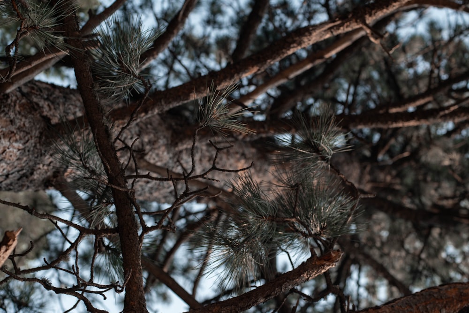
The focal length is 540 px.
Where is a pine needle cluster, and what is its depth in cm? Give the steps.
Pixel: (283, 207)
Opposite edges: (221, 282), (340, 134)
Size in pixels = sqrt((340 - 221)**2 + (282 - 134)**2) = 190 px
True size ~ 34.0 cm
Distance = focal length * true size / size in pixels = 540 * 34.0 / 190 = 96.6 cm
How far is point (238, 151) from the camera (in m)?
1.42
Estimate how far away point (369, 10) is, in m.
1.14
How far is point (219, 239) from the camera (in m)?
0.93
